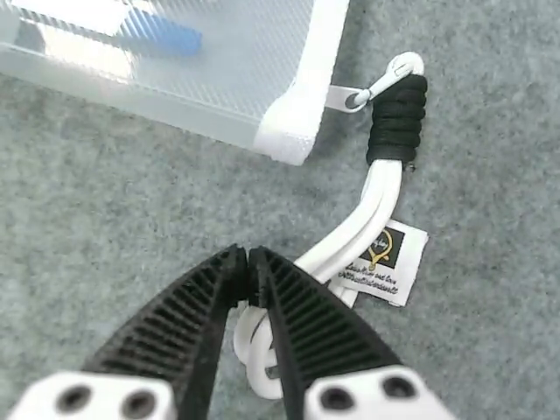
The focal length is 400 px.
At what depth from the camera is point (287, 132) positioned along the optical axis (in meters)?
0.121

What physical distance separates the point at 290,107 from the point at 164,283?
7.3cm

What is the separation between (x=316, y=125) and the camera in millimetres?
120

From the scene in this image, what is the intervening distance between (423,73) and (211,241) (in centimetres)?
9.8

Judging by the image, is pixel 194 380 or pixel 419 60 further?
pixel 419 60

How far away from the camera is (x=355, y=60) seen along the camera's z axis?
0.490ft

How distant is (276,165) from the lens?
0.470 ft

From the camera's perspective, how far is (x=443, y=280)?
148 millimetres

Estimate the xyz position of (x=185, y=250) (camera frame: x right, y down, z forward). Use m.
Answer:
(-0.031, 0.016, 0.138)

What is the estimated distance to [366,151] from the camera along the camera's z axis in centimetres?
14.8

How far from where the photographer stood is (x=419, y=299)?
146 millimetres

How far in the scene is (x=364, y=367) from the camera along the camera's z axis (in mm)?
81

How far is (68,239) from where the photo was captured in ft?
0.439

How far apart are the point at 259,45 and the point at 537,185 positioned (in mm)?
119

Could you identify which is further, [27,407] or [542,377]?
[542,377]

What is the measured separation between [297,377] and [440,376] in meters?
0.090

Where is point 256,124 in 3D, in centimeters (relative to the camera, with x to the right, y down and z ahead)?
(-0.7, -2.9, 14.2)

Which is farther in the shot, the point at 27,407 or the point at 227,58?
the point at 227,58

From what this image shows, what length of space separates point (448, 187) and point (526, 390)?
81 millimetres

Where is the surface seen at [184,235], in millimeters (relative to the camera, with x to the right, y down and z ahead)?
(-32, 11, 138)

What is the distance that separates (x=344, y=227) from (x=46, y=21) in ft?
0.405
